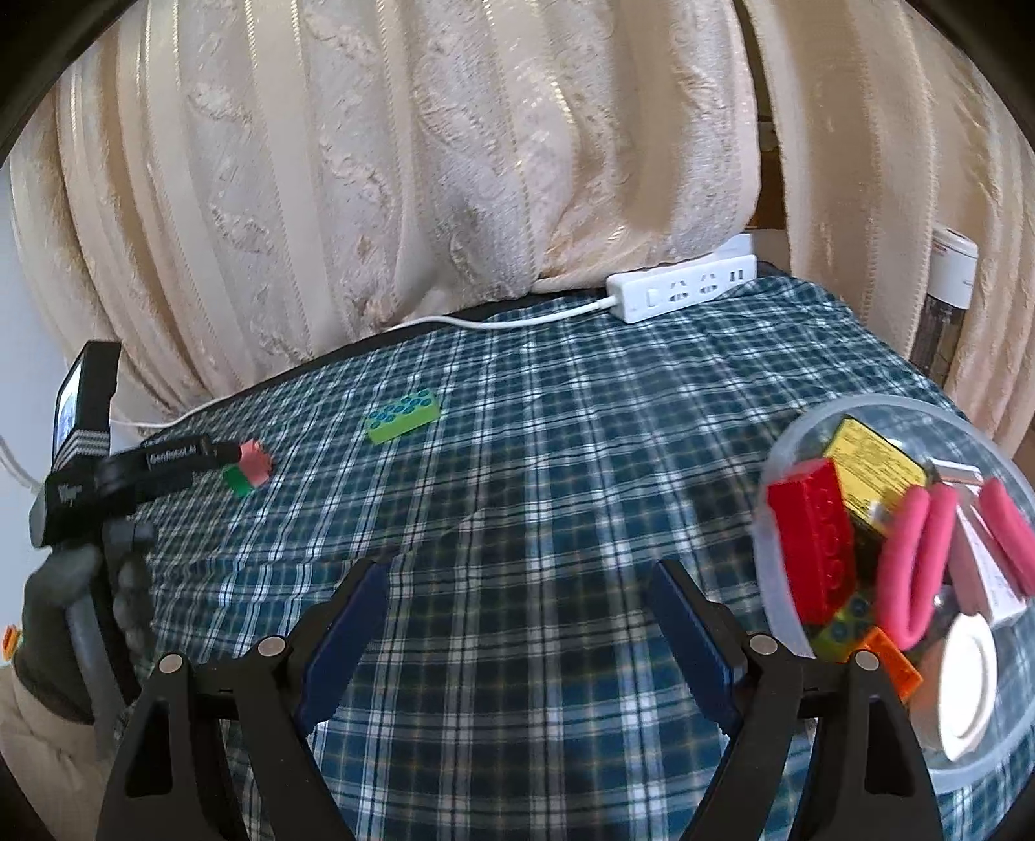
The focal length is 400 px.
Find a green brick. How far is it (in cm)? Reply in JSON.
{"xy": [407, 413], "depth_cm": 30.7}
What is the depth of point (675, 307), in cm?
36.5
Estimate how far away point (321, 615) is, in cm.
7.9
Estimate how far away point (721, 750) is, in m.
0.108
